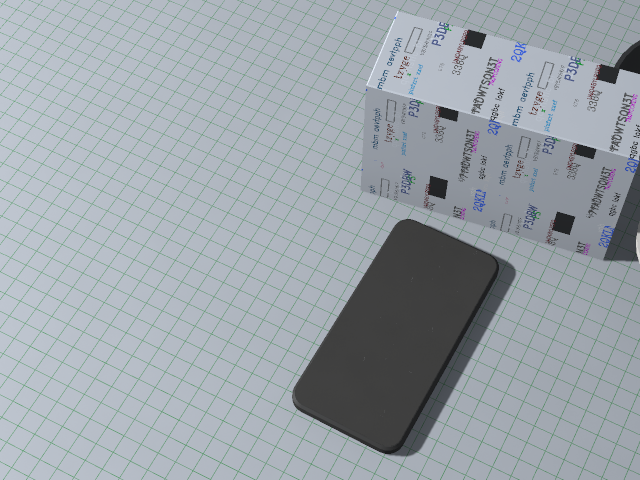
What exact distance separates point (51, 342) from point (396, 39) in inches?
10.75

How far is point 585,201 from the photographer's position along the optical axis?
0.76m

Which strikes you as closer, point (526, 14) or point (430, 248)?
point (430, 248)

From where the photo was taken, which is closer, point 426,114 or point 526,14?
point 426,114

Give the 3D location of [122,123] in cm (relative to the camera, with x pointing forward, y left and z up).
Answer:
(85.5, 13.2, 7.8)

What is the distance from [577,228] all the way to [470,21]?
7.82 inches

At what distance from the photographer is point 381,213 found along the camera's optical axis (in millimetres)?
817

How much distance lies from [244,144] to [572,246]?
22.3 cm

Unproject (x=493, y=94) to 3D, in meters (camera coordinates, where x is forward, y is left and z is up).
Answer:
(0.731, -0.099, 0.083)

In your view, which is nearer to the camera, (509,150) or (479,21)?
(509,150)

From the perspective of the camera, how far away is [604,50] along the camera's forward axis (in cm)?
88.9

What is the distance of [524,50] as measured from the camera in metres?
0.75

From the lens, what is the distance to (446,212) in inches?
32.01

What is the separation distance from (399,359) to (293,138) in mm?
179

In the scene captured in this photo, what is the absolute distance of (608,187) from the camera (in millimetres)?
737

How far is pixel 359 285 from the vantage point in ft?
2.56

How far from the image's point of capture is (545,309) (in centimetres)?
78.0
